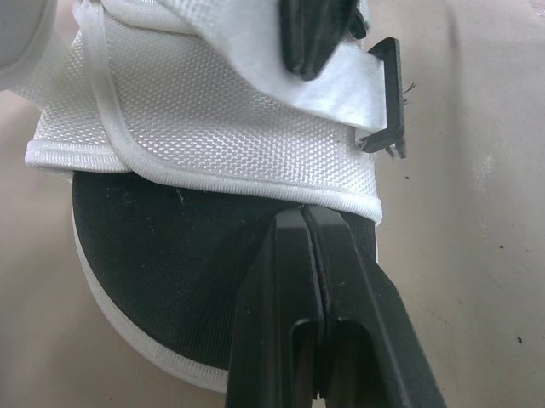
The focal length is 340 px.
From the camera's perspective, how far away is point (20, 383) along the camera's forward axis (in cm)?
9.2

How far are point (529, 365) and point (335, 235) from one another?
0.085m

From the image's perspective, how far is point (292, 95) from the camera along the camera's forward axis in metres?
0.073

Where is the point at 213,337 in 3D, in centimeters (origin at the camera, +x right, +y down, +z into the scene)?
(-1.5, 3.2, 8.1)

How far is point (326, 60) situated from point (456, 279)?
0.097 meters

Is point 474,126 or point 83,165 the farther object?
point 474,126

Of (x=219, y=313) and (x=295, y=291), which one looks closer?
(x=295, y=291)

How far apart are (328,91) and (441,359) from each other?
89mm

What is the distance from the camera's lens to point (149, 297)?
0.085 m

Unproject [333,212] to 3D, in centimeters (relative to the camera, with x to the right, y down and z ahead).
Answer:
(1.6, 0.3, 9.0)

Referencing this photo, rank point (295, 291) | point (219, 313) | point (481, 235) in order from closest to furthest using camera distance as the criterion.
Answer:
point (295, 291) → point (219, 313) → point (481, 235)

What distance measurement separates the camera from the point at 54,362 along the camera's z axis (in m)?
0.096

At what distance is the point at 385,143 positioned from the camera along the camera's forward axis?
0.300ft

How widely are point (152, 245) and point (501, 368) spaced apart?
112 mm

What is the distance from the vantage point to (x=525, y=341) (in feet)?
0.360

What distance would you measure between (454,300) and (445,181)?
0.198ft

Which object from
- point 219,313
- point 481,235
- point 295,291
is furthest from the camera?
point 481,235

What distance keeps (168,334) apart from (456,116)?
0.181 m

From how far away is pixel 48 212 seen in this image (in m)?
0.125

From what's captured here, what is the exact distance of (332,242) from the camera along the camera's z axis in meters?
0.071

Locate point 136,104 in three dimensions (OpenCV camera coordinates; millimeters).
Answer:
(-38, -27, 93)

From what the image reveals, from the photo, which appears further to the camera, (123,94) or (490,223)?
(490,223)

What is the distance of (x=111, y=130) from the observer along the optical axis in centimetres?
9.1
